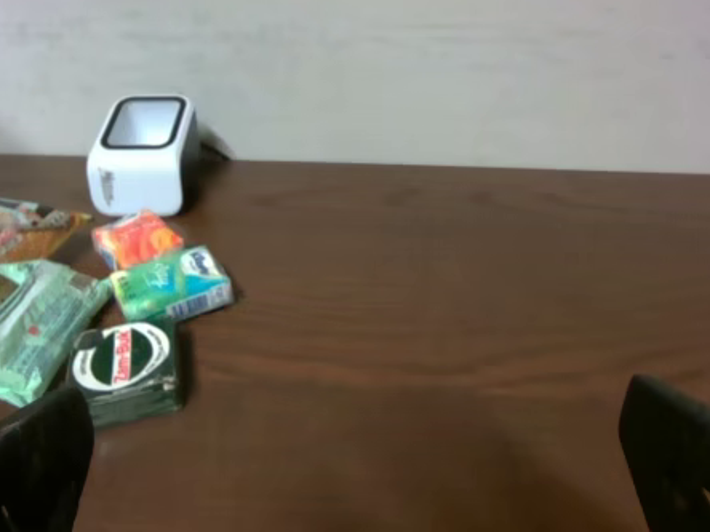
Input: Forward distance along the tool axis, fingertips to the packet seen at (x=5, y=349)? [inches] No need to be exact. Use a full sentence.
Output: The axial distance from the jaws to the packet seen at (x=5, y=349) is 7 in.
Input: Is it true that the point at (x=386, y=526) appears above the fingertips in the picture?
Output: No.
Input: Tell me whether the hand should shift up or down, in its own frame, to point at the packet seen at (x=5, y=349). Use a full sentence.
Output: To aim directly at the packet seen at (x=5, y=349), the end effector must shift, in its own frame, down.
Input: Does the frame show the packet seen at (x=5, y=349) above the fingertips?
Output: Yes.
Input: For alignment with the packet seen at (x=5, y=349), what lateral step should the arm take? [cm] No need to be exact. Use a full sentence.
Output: Measured sideways from the fingers, the position of the packet seen at (x=5, y=349) is 20 cm to the left.
